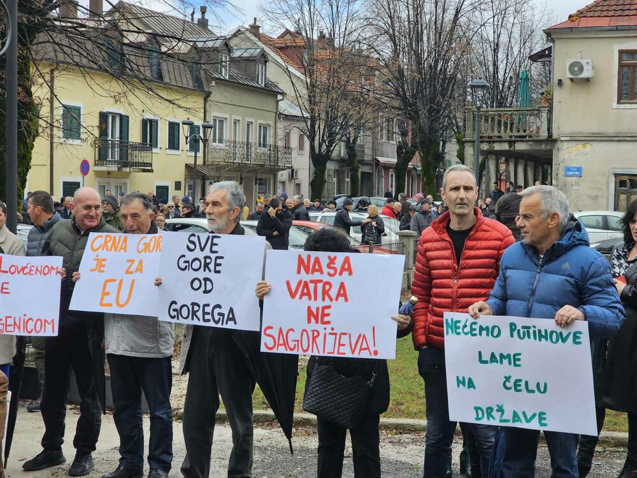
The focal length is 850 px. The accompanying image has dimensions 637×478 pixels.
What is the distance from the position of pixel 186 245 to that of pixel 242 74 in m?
48.1

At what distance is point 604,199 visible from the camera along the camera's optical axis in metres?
32.5

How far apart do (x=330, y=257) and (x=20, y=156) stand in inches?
348

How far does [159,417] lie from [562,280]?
3000 millimetres

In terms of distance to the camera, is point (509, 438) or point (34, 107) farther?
point (34, 107)

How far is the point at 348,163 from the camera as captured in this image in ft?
210

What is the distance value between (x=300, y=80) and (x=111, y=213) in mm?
48282

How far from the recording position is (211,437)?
5.64 metres

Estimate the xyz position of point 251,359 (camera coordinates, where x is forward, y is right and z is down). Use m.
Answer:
(5.49, -0.43, 0.78)

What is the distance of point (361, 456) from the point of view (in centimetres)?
504

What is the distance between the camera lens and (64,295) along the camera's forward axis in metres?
6.32

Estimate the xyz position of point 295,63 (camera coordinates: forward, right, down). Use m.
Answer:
(59.78, -1.59, -12.30)

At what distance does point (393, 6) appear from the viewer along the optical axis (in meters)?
41.5

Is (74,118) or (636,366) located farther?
(74,118)

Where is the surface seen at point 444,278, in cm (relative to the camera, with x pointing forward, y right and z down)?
(524, 78, 24)

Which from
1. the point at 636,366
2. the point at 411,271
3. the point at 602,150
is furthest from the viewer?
the point at 602,150

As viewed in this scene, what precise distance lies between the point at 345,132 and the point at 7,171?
145 ft

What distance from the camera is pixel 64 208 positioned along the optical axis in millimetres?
22469

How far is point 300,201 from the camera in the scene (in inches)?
853

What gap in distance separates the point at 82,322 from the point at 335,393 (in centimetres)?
229

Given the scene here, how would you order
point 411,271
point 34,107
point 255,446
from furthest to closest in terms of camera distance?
point 411,271 > point 34,107 > point 255,446

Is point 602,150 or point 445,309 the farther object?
point 602,150

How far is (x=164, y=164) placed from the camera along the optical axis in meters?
44.3
